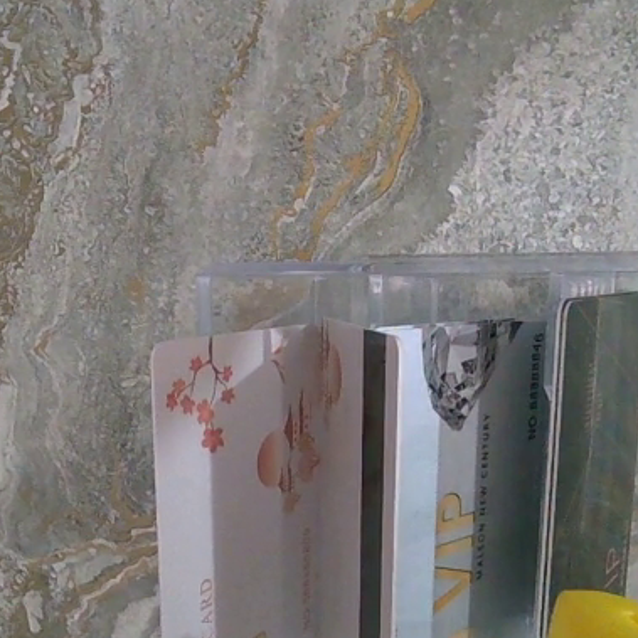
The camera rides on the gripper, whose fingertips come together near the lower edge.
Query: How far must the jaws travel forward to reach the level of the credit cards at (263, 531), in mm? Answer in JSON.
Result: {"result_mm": 50}
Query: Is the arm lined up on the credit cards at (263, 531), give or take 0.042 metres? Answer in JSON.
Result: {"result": true}
